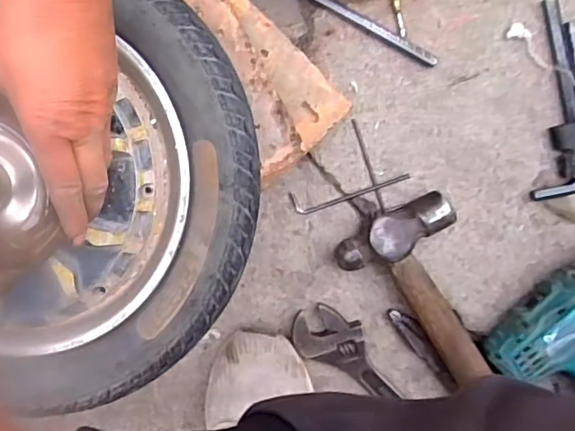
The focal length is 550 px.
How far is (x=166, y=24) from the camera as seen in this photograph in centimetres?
36.2

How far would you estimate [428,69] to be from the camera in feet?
1.780

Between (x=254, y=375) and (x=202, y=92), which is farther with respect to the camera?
(x=254, y=375)

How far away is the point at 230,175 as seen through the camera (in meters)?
0.382

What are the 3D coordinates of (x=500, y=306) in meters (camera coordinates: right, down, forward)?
(0.190, 0.082, 0.597)

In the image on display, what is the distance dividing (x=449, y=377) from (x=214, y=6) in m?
0.403

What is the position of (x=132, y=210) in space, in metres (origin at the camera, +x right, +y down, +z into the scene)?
(-0.107, -0.003, 0.368)

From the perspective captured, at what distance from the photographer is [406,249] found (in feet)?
1.769

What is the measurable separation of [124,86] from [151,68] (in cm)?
3.0

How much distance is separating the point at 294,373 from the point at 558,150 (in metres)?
0.314

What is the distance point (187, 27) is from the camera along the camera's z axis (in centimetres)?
36.7

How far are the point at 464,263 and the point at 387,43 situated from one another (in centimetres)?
22.0

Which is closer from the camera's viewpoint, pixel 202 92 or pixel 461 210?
pixel 202 92

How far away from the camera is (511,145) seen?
1.879 feet

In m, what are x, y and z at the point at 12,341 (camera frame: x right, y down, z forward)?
(-0.201, 0.094, 0.382)

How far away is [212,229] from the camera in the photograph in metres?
0.387

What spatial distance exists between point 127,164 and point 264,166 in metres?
0.125

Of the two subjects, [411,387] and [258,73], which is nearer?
[258,73]

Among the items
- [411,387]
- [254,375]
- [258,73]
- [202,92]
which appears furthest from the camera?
[411,387]

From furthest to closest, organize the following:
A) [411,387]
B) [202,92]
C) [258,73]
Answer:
[411,387] → [258,73] → [202,92]

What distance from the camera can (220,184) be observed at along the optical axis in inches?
15.04

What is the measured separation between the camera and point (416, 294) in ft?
1.803

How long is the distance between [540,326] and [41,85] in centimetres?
47.3
